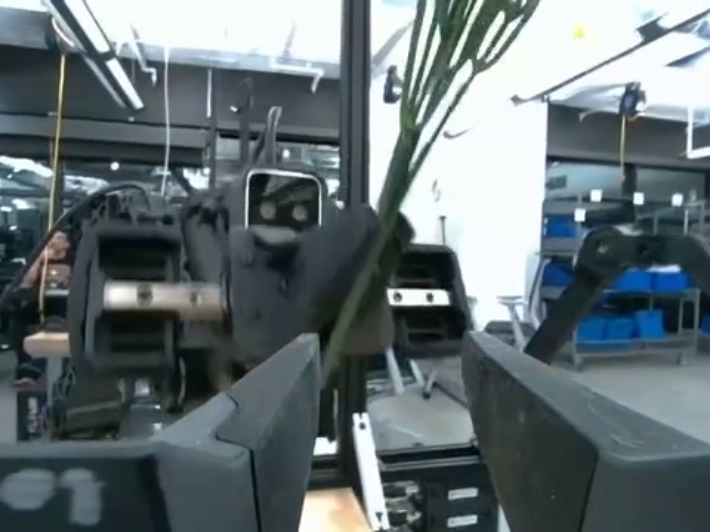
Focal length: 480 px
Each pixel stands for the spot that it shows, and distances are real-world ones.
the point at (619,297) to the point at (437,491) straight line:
183.5 inches
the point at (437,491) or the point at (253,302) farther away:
the point at (437,491)
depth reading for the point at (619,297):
183.4 inches
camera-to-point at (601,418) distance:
2.6 inches
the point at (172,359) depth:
7.6 inches
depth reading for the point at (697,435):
114.2 inches
